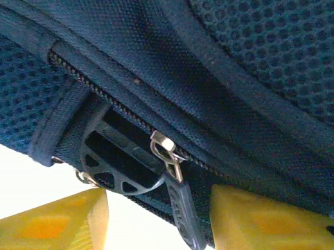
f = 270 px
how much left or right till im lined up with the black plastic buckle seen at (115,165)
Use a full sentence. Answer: The TCP must translate sideways to align with the black plastic buckle seen at (115,165), by 1.3 cm left.
